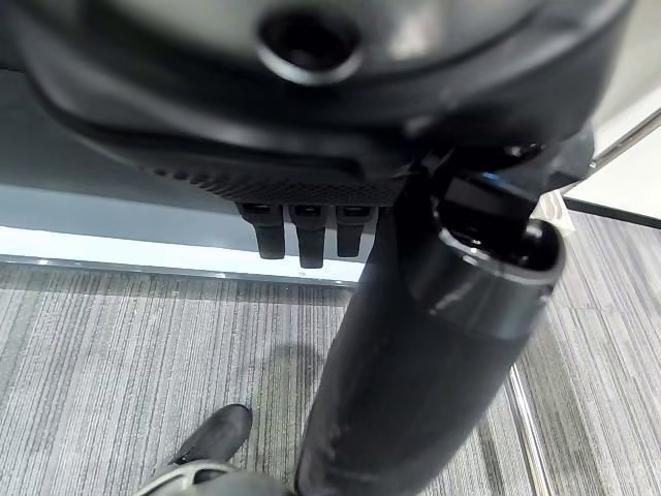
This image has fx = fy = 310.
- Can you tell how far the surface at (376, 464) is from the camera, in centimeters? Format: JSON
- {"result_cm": 7.4}
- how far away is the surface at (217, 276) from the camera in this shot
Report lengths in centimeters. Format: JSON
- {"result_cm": 61.0}
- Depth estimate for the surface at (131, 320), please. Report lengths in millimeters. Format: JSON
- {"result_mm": 538}
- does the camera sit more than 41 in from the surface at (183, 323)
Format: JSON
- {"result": false}
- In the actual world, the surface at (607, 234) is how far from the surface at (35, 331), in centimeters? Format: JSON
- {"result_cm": 152.7}
